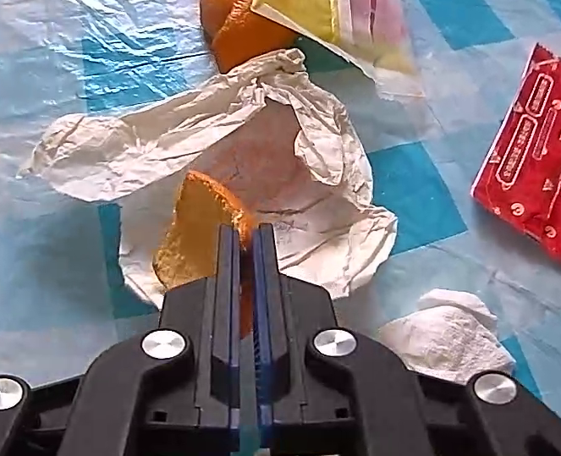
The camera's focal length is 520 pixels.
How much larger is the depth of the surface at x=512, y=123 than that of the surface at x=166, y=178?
Looks like 6.4 centimetres.
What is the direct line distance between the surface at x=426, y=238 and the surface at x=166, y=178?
It's about 12.2 centimetres.
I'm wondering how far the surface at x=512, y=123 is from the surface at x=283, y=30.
Roughly 14.1 centimetres.
